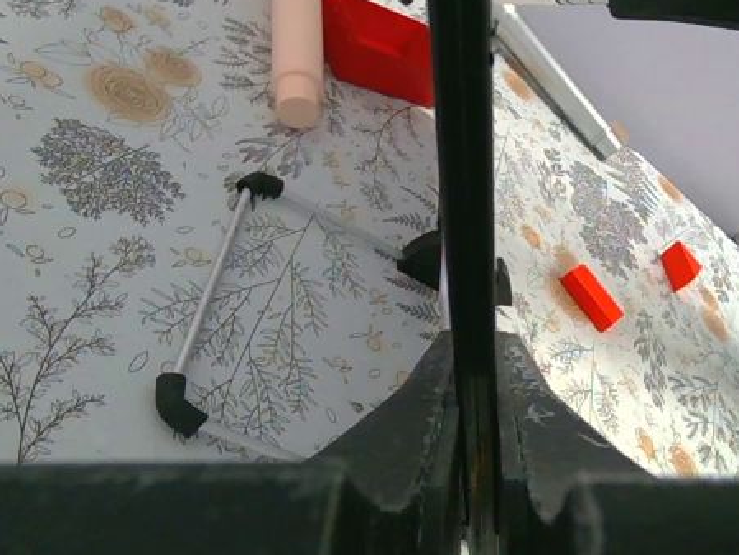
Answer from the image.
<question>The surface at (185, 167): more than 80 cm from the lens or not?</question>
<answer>no</answer>
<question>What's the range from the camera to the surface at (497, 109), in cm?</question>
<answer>63.3 cm or so.</answer>
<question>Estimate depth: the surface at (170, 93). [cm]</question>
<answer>The depth is 39.6 cm.</answer>
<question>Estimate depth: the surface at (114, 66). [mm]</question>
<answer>That's 383 mm.</answer>
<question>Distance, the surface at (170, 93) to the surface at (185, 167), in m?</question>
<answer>roughly 0.054 m</answer>
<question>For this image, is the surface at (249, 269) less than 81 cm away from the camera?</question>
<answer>yes</answer>
